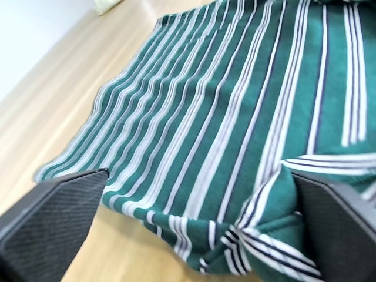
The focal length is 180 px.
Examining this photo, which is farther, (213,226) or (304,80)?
(304,80)

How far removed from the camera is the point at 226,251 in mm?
96

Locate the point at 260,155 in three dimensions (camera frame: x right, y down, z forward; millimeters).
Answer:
(49, 2, 124)

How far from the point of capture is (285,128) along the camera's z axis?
0.126m

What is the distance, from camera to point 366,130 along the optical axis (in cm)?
10.7

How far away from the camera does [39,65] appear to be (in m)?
0.522

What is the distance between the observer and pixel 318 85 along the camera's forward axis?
0.134 m

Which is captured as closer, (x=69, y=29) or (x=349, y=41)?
(x=349, y=41)

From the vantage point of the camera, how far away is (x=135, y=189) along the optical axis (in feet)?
0.506

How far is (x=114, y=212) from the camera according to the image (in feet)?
0.509

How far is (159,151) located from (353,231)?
0.470ft

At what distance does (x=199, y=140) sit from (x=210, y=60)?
11.8cm

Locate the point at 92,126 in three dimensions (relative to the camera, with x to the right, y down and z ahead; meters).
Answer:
(-0.135, -0.036, 0.246)

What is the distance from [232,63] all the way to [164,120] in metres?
0.096

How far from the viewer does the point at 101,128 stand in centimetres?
23.6

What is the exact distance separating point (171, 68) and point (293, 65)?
15.3cm

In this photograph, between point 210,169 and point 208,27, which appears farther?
point 208,27

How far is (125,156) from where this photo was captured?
0.188 metres

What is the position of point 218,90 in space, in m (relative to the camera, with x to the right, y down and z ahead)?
(0.028, -0.061, 0.173)

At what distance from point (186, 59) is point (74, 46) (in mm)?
416

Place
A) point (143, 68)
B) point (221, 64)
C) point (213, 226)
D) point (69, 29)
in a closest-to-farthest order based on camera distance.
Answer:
1. point (213, 226)
2. point (221, 64)
3. point (143, 68)
4. point (69, 29)

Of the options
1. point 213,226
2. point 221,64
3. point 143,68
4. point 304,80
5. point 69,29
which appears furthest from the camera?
point 69,29

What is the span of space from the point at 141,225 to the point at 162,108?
124mm
